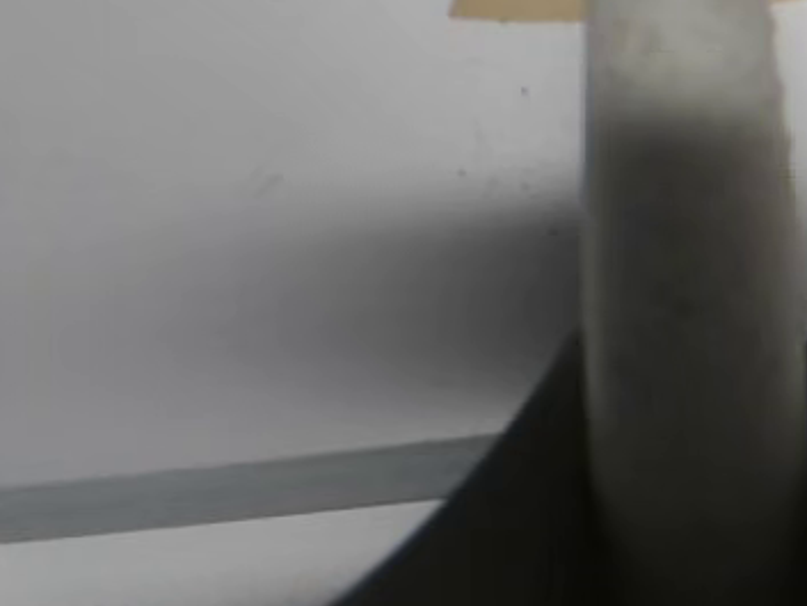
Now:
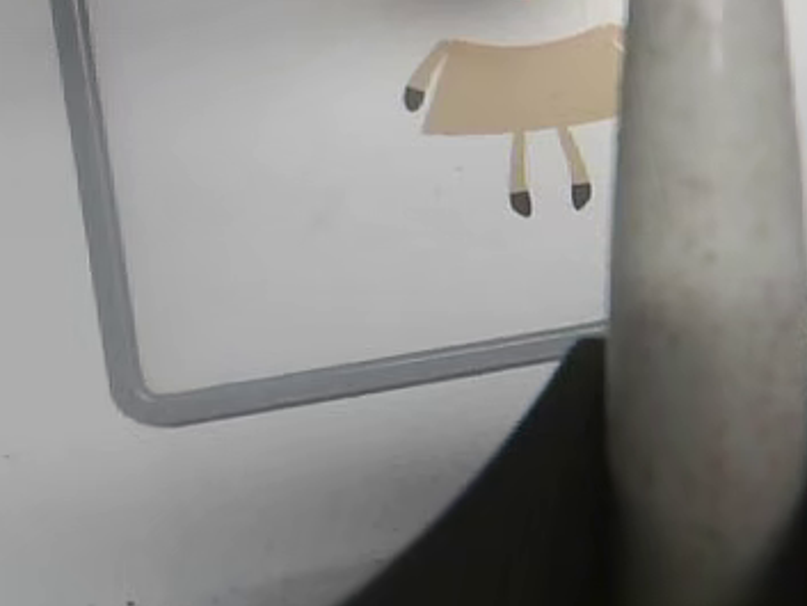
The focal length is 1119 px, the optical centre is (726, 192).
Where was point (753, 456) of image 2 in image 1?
moved
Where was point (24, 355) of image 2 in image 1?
out of view
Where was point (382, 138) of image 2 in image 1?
[369, 29]
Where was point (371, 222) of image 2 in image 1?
[352, 199]
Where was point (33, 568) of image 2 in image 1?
out of view
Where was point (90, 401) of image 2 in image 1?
out of view
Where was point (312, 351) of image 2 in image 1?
[252, 436]
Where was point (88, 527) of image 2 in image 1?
out of view
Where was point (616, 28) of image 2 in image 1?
out of view
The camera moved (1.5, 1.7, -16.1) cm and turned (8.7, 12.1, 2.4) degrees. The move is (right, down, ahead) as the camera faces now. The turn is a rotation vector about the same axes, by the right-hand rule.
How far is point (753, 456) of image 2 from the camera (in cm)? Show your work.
In image 1: it moved, so can't triangulate
Depth by eye ≈ 9.4 cm
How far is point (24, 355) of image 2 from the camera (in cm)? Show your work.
In image 1: out of view, so can't triangulate
Depth by eye ≈ 28.6 cm
